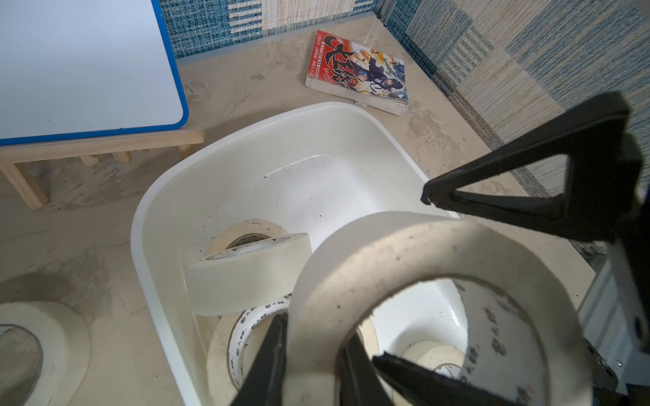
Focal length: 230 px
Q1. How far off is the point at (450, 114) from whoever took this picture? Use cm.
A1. 46.3 cm.

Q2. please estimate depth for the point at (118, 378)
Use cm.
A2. 22.6 cm.

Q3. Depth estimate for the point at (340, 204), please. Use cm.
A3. 33.6 cm.

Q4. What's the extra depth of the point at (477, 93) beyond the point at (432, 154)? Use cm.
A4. 7.5 cm.

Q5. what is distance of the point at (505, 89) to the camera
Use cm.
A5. 46.4 cm.

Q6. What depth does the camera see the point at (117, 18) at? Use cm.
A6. 18.7 cm.

